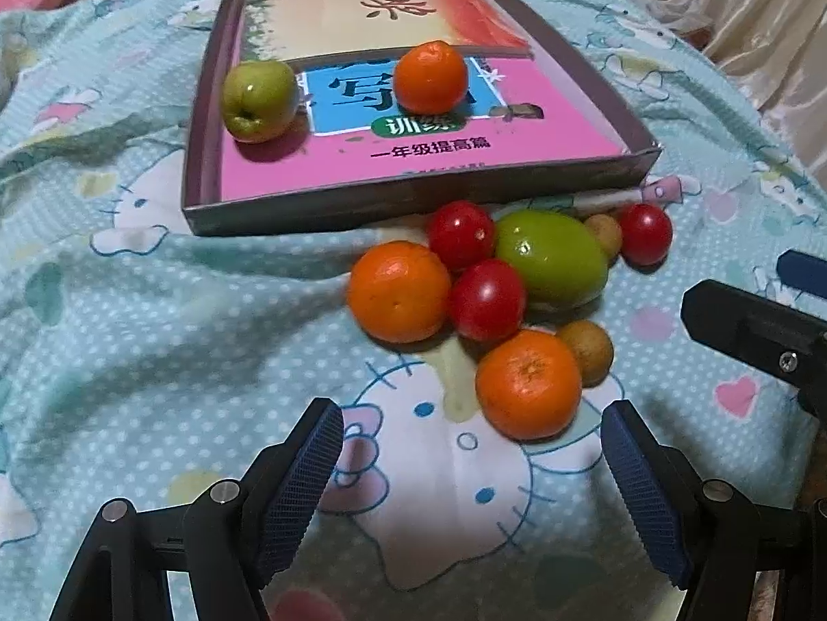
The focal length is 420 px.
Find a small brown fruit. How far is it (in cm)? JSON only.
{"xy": [586, 351], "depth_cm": 16.6}
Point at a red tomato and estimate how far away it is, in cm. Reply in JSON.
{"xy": [487, 298], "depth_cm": 14.6}
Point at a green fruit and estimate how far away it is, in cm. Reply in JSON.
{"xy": [259, 99], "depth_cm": 15.7}
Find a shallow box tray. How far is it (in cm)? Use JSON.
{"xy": [417, 209], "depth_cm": 16.6}
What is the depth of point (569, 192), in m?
0.196
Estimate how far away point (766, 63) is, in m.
1.014
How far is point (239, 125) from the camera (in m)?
0.159
